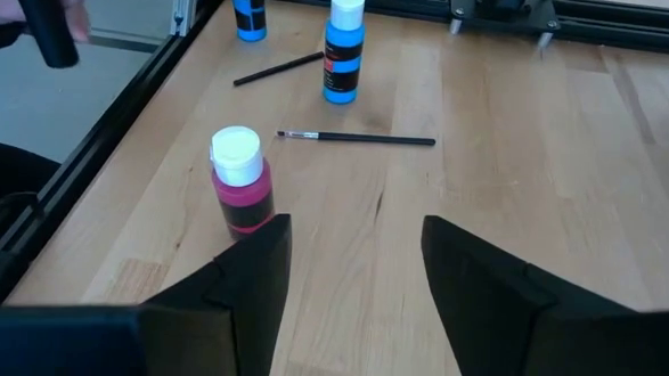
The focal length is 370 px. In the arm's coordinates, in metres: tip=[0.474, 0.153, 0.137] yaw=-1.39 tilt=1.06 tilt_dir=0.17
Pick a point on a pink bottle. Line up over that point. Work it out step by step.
Pink bottle: at (241, 182)
Spot straight below the gripper: (339, 356)
Error right in the picture ≈ -0.056 m
Error up in the picture ≈ 0.067 m
Picture right, in the arm's axes = (cos(yaw), sin(yaw)) = (cos(-1.39), sin(-1.39)) = (0.180, -0.984)
Picture up, in the arm's axes = (-sin(yaw), cos(yaw)) = (0.984, 0.180)
Move = error right · picture right + error up · picture up = -0.056 · (0.180, -0.984) + 0.067 · (0.984, 0.180) = (0.056, 0.067) m
Target = tip + move = (0.474, 0.153) + (0.056, 0.067) = (0.530, 0.220) m
Distance to move = √(0.056² + 0.067²) = 0.087 m
Lined up already (within 0.02 m)? 0.087 ≥ 0.02, so no
